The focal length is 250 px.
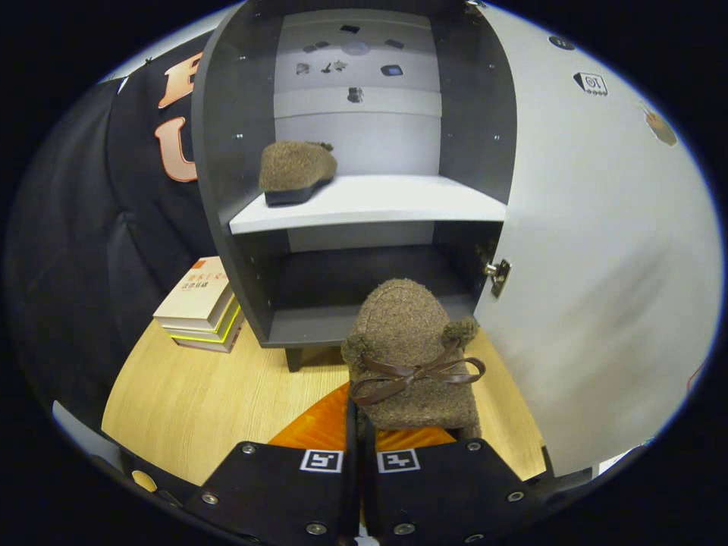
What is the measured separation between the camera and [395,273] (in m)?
0.479

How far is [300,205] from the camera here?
0.254 meters

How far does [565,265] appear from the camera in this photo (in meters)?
0.176

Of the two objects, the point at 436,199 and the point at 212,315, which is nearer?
the point at 436,199

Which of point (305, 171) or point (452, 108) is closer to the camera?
point (305, 171)

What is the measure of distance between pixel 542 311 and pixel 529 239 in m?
0.089

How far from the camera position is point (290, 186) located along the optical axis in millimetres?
231

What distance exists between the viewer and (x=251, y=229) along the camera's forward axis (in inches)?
9.02

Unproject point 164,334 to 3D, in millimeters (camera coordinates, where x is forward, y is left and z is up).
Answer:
(464, 508, -174)

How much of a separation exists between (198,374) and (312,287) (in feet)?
1.044

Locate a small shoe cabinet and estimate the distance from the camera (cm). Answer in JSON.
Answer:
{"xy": [353, 205], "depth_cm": 25.2}

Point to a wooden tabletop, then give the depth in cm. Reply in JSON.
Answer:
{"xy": [201, 394], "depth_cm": 33.5}

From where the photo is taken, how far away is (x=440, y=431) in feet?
0.270

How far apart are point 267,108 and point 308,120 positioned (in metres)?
0.095

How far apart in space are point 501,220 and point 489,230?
5.1cm

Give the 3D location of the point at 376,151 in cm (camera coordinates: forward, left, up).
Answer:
(45.0, -2.6, 28.5)

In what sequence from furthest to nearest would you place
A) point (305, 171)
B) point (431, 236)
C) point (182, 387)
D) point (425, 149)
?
point (431, 236), point (425, 149), point (182, 387), point (305, 171)

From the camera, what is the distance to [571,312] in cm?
16.7

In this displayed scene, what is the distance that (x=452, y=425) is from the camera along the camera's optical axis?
88 mm
